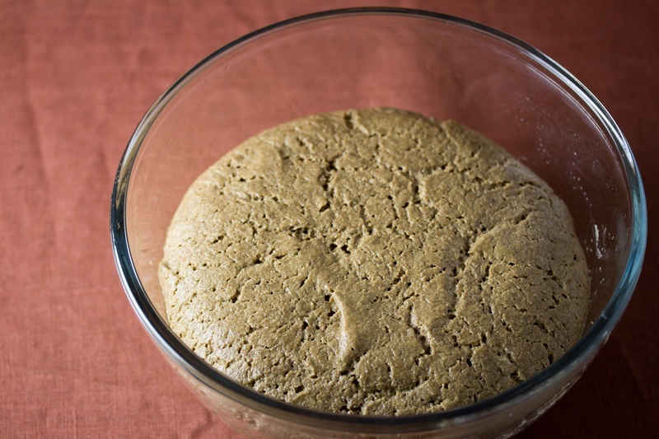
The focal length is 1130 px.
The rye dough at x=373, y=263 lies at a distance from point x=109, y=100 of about 25.5 cm.
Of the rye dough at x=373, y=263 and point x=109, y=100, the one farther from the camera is point x=109, y=100.
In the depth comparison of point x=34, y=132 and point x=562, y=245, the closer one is point x=562, y=245.
